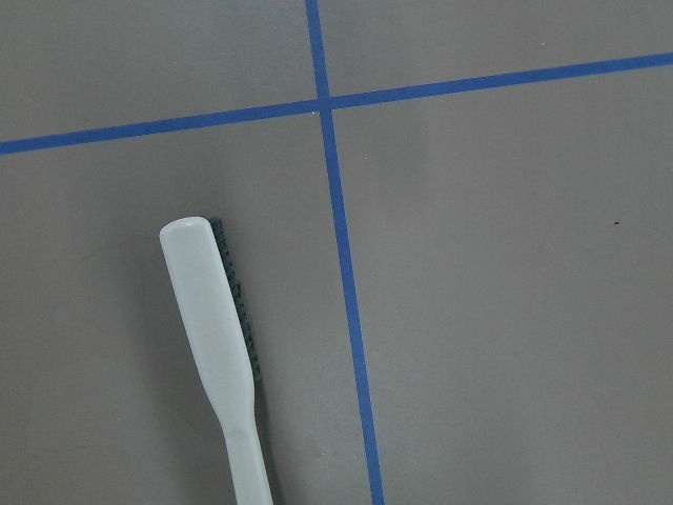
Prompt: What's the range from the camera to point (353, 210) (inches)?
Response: Approx. 15.9 in.

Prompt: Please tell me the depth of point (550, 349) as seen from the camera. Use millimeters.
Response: Approx. 410 mm.

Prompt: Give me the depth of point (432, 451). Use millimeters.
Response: Approx. 411 mm.

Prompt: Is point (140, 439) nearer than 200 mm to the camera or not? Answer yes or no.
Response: No.

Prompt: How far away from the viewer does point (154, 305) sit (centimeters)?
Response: Approx. 40.2 cm.

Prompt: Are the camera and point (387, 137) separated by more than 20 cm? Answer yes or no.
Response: Yes.

